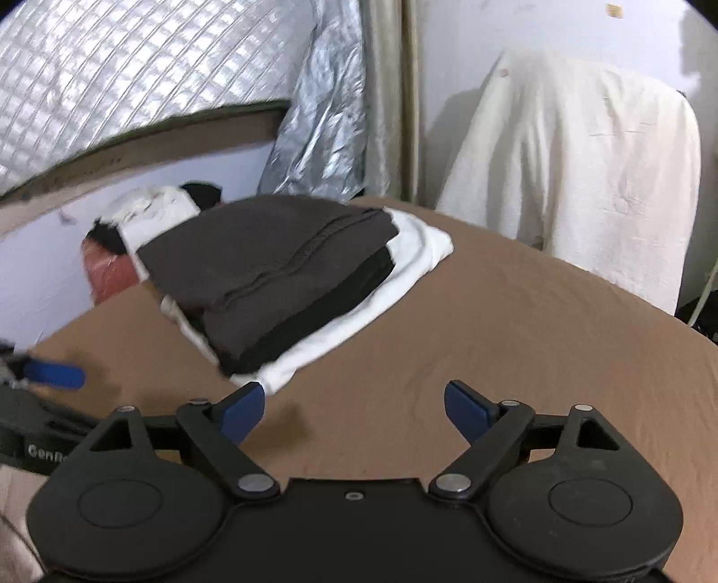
How big is the depth gap between the spot at (487, 87) and the spot at (191, 76)?
[A] 9.8 cm [B] 18.1 cm [C] 5.2 cm
=> [B]
How far is the spot at (290, 244) from where the picture was taken?
[A] 17.4 cm [B] 41.5 cm [C] 26.8 cm [D] 11.2 cm
=> [B]
Distance, the spot at (285, 184) to the spot at (290, 244)?
[A] 56.1 cm [B] 113.3 cm [C] 79.7 cm [D] 161.1 cm
=> [C]
Tell me the distance from the camera to the spot at (127, 127).
[A] 181.8 cm [B] 107.6 cm [C] 63.6 cm [D] 37.7 cm
=> [C]
Answer this for the image: the spot at (490, 363) closer to the camera than the spot at (285, 184)?
[A] Yes [B] No
=> [A]
From this vantage point, how far off is the spot at (484, 100)?
[A] 11.3 cm [B] 88.3 cm [C] 44.4 cm [D] 22.4 cm
=> [B]
The spot at (487, 87) from the spot at (484, 100), distance?
[A] 5.2 cm [B] 10.6 cm [C] 7.4 cm
=> [A]
Q: distance between the spot at (127, 127) and the spot at (490, 363)?
[A] 164.5 cm [B] 96.9 cm
=> [B]
